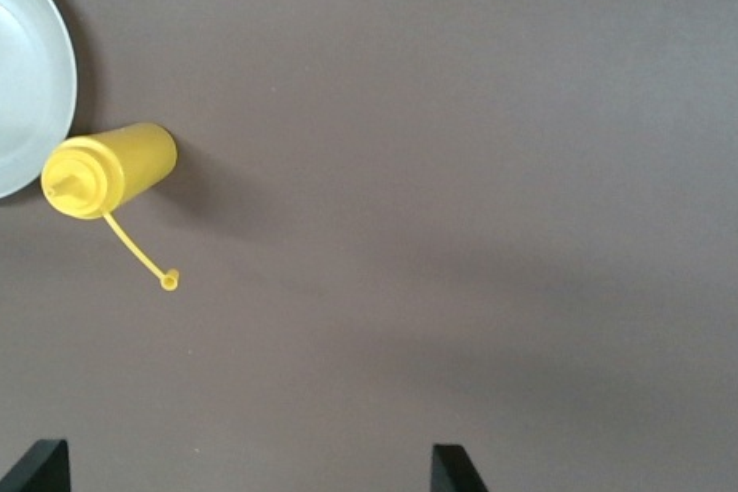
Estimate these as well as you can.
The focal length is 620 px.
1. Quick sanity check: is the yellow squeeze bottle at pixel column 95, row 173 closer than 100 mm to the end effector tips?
No
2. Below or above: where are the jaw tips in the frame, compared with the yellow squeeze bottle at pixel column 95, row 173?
Below
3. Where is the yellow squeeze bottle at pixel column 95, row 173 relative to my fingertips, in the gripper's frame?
99 mm left; 71 mm up; 190 mm forward
